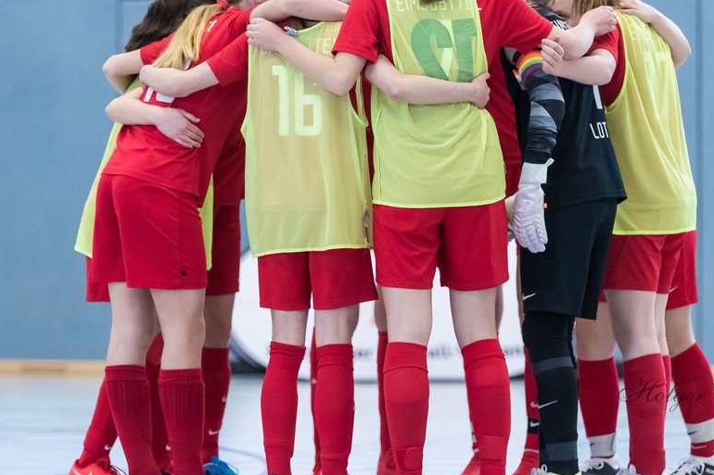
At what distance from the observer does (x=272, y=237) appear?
25.8 feet

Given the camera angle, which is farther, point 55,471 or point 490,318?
point 55,471

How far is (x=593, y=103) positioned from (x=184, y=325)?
1269 millimetres

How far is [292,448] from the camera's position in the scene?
25.3 ft

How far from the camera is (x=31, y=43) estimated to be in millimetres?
21486

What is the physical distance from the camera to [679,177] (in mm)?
8393

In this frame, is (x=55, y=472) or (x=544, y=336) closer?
(x=544, y=336)

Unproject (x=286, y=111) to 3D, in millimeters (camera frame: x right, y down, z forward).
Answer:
(-186, -335, 7882)

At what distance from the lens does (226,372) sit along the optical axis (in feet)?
29.2

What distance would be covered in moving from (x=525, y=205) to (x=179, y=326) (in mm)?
1132

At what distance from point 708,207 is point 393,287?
1247 cm

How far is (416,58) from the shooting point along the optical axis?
7614 mm

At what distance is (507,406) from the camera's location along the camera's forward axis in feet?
25.0

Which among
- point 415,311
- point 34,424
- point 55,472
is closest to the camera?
point 415,311

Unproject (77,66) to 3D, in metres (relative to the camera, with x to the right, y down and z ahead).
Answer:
(-2.01, -1.23, 21.31)

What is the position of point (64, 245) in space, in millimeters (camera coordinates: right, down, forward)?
(-2100, 60, 21316)

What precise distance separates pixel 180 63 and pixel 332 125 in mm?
632

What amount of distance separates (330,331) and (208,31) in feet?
3.40

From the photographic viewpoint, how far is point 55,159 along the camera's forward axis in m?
21.4

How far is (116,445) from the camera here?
12389 mm

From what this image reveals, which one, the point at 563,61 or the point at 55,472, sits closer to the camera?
the point at 563,61

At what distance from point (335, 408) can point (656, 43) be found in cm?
164

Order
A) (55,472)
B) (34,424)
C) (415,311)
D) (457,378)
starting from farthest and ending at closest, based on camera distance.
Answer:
1. (457,378)
2. (34,424)
3. (55,472)
4. (415,311)
